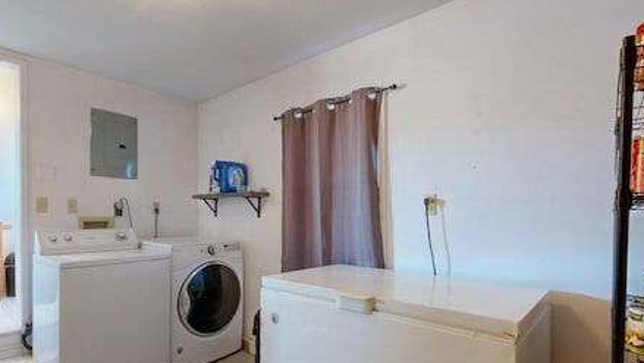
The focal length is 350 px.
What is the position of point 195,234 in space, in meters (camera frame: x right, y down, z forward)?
(-1.23, 0.52, 3.33)

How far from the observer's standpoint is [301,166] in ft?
8.17

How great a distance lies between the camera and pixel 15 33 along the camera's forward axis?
82.4 inches

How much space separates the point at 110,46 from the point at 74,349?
186cm

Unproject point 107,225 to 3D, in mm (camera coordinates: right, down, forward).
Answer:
(-1727, 358, 2716)

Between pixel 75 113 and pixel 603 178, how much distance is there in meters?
3.22

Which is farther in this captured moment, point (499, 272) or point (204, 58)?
point (204, 58)

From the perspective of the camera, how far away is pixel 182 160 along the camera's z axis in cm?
328

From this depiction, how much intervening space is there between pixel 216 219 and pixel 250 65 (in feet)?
4.48

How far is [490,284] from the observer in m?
1.54

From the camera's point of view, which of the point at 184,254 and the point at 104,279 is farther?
the point at 184,254

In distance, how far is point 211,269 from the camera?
102 inches

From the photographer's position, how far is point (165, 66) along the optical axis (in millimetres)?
2615

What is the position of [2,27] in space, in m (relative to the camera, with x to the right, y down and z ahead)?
(-1.86, -0.88, 2.03)

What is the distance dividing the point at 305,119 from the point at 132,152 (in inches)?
61.3

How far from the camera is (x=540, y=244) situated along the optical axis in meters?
1.56

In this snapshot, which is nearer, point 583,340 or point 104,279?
point 583,340

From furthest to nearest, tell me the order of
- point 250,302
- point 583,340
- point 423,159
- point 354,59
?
point 250,302 > point 354,59 > point 423,159 > point 583,340

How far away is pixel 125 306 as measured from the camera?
80.1 inches

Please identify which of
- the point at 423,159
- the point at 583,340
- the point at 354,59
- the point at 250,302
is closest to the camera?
the point at 583,340

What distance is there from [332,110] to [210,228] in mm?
1655

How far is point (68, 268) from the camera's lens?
5.96 ft

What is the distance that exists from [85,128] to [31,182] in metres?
0.55
